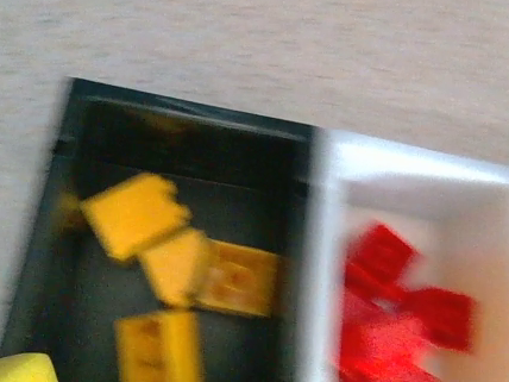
the black plastic bin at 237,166 distance (gripper tips): 174 mm
the yellow lego at 157,344 lateral offset from jaws: left by 63 mm
range to the yellow-orange plastic brick at 133,213 from gripper tips: 166 mm
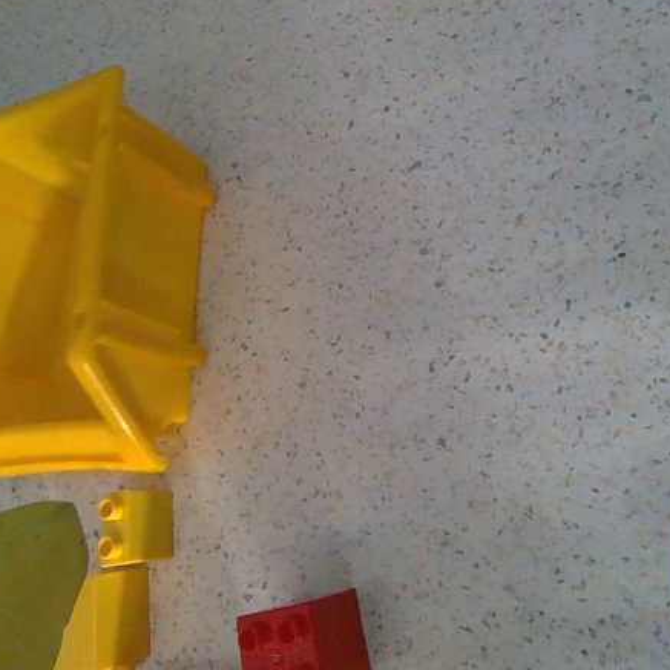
the yellow bin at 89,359 distance (gripper tips): 182 mm
